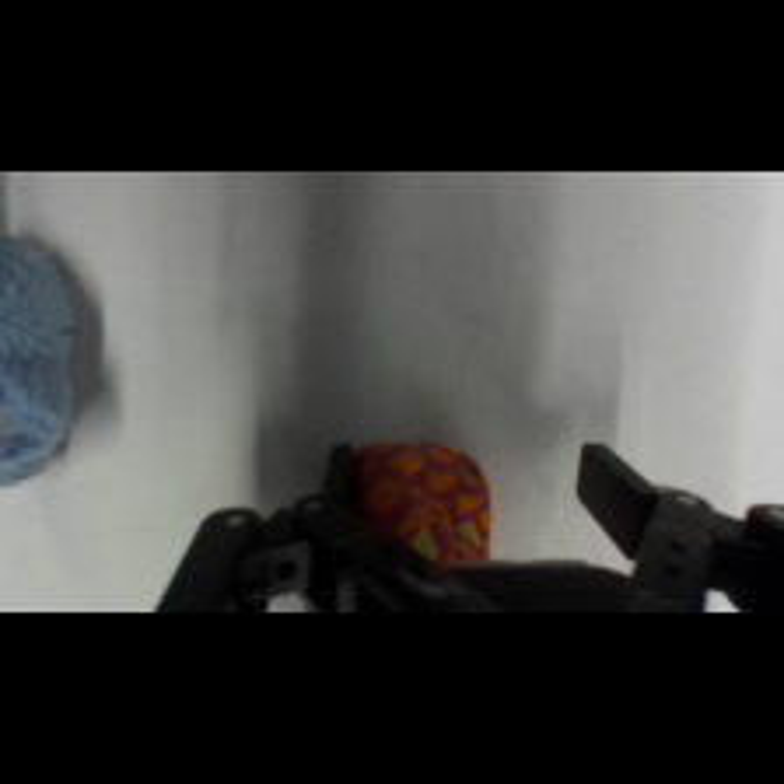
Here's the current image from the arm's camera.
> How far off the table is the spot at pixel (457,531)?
Its height is 5 cm.
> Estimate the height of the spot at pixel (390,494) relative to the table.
It's 4 cm up.
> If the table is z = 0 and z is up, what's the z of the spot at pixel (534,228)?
Its height is 0 cm.
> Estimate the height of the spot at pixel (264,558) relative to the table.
It's 7 cm up.
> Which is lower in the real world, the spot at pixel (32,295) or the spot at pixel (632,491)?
It's the spot at pixel (32,295).
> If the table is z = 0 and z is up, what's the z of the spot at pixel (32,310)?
Its height is 3 cm.
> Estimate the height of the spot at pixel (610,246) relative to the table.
It's 0 cm up.
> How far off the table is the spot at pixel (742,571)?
Its height is 8 cm.
